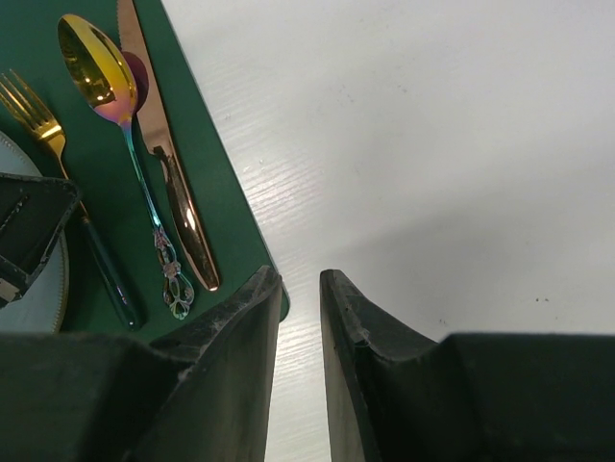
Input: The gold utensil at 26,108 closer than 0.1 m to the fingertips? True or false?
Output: false
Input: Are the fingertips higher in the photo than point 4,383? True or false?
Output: True.
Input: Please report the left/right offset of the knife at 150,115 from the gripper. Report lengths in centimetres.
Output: Estimate: 10.2 cm to the left.
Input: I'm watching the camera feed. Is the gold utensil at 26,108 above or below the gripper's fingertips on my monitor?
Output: In the image, the gold utensil at 26,108 is above the gripper's fingertips.
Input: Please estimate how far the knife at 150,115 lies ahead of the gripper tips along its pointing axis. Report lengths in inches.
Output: 5.5 in from the fingertips.
